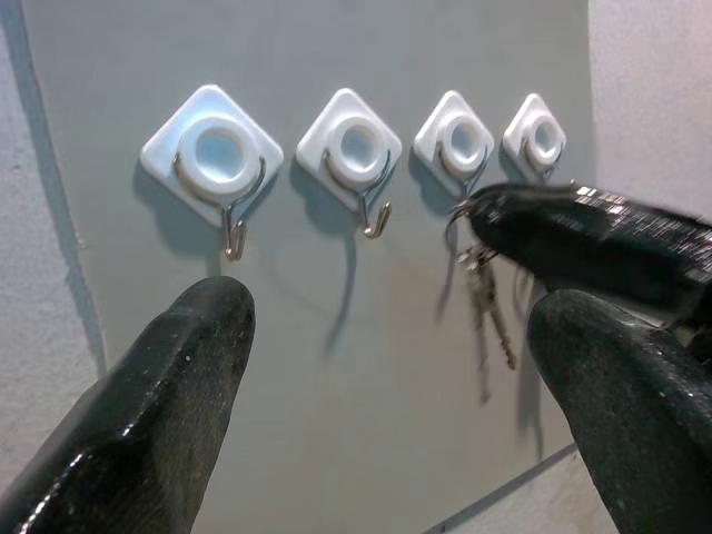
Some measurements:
which is deeper the spot at pixel (481,53) or the spot at pixel (135,156)
Answer: the spot at pixel (481,53)
From the camera's viewpoint, is the spot at pixel (441,495) closer in than the spot at pixel (668,328)? (Y/N)
Answer: N
Measure the spot at pixel (668,328) to the spot at pixel (441,495), straight line. A rough figure will do.
Answer: 162mm
depth of the spot at pixel (310,517)
A rough figure will do.
Answer: 201mm
Need depth of the spot at pixel (92,293) from the camera. A rough figure will do.
Answer: 156mm
What's the distance to the spot at pixel (442,101) from the camera position? A rough figure will do.
Answer: 222mm
How much is the distance from the spot at pixel (310,517) to the spot at pixel (135,156)? A rough figure will do.
Answer: 167mm
how far is the spot at pixel (92,293) from the spot at pixel (481,53) in real life
A rough figure will do.
Answer: 211mm
